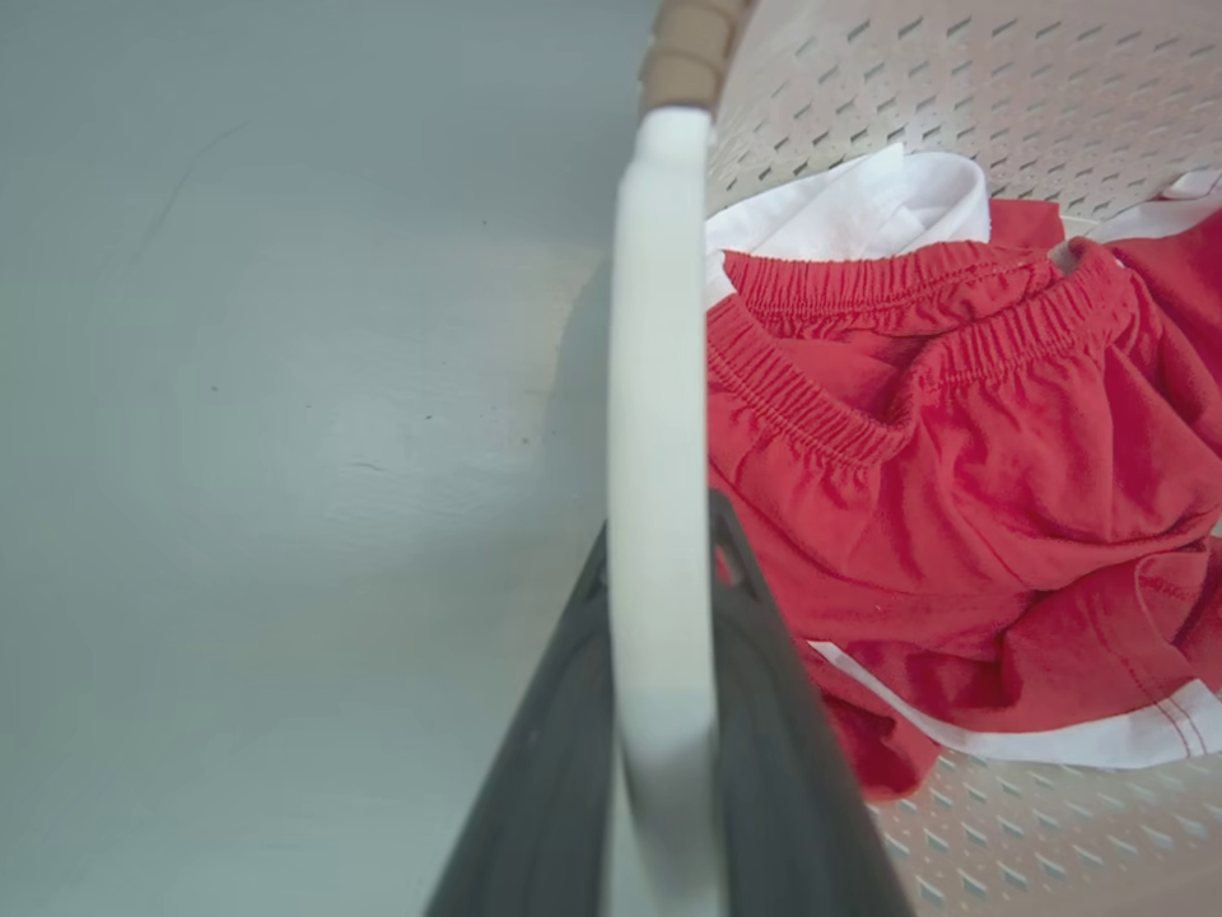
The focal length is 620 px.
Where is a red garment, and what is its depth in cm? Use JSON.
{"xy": [985, 412], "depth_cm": 18.2}
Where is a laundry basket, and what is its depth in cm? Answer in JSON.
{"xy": [1109, 93], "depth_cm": 16.4}
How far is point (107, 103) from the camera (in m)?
0.190
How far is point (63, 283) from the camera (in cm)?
19.1
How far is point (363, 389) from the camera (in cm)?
21.2
